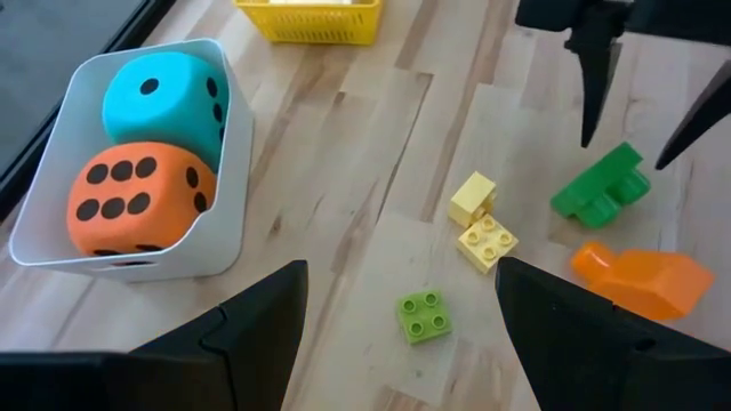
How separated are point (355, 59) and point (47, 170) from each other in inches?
11.42

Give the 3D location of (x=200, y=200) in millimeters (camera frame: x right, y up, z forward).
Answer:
(-133, 7, 291)

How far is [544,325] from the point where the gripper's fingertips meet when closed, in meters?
0.04

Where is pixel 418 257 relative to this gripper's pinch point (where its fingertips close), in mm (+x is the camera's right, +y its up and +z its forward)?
(30, -19, 187)

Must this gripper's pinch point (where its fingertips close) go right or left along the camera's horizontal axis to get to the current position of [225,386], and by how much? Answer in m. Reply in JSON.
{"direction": "left", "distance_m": 0.033}

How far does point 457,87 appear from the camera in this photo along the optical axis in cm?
36.1

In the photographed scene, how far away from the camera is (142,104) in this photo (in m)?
0.29

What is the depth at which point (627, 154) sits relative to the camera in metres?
0.27

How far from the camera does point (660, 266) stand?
8.59 inches

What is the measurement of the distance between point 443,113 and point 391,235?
13.1cm

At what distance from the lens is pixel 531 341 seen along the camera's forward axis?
88 millimetres

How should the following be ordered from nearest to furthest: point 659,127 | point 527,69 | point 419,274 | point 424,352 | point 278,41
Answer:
point 424,352
point 419,274
point 659,127
point 527,69
point 278,41

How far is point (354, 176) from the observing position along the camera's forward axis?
0.34 metres

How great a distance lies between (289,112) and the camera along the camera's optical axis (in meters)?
0.38

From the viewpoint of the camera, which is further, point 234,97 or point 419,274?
point 234,97

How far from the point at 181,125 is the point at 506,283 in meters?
0.28

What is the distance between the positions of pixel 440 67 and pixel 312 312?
265 mm

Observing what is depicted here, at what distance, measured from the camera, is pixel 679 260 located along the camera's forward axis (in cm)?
21.2

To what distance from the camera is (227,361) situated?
0.197ft

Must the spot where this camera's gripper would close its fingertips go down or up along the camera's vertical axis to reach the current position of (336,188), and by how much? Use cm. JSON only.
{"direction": "up", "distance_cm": 3.7}

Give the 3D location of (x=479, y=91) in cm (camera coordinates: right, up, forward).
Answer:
(10.6, 11.3, 35.4)

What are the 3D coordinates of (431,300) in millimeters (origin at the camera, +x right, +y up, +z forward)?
(44, -65, 261)

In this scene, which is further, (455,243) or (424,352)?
(455,243)

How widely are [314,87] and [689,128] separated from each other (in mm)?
310

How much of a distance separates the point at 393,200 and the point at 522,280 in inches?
9.10

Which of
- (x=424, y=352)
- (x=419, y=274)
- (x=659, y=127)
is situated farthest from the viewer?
(x=659, y=127)

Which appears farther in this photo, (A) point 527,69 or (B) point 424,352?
(A) point 527,69
